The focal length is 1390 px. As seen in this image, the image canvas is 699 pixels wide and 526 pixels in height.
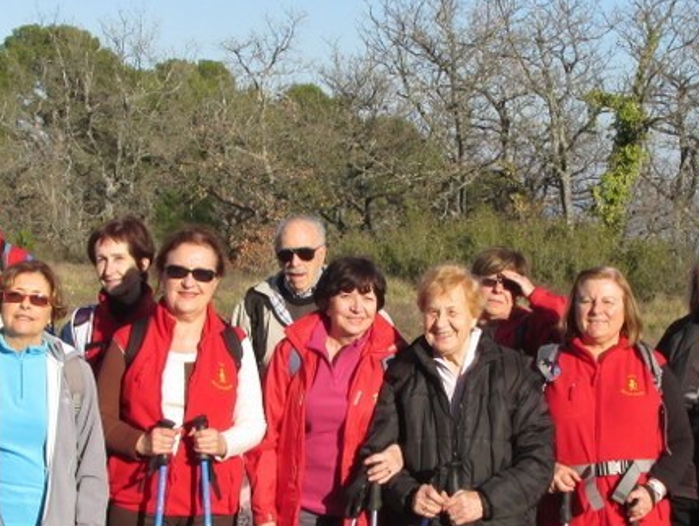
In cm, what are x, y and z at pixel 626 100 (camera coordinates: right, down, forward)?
(675, -395, 3388)

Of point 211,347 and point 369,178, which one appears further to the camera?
point 369,178

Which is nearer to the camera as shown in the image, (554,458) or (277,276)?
(554,458)

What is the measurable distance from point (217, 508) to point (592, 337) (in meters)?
1.58

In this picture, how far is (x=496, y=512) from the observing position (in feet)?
16.2

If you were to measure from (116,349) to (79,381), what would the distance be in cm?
26

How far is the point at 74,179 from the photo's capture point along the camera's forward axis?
4222cm

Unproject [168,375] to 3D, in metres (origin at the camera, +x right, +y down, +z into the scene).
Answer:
(-0.69, 0.43, 5.29)

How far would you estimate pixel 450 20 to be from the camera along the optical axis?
119 ft

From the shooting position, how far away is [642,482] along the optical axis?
16.6 feet

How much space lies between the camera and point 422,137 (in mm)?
36471

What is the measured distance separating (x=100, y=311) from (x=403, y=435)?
1.69 meters

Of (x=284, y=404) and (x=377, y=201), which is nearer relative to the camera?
(x=284, y=404)

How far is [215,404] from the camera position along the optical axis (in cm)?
527

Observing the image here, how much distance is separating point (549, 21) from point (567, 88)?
1727mm

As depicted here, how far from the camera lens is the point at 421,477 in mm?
5109

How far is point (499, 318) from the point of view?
6.29 m

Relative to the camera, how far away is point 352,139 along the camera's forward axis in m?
37.3

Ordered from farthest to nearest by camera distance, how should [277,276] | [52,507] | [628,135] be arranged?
[628,135]
[277,276]
[52,507]

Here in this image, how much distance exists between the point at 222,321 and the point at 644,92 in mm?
29613

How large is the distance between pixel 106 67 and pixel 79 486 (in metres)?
40.8

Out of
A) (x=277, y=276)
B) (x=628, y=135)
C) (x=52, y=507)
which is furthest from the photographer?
(x=628, y=135)

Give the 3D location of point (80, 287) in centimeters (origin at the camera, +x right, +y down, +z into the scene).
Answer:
(-466, 44, 2434)
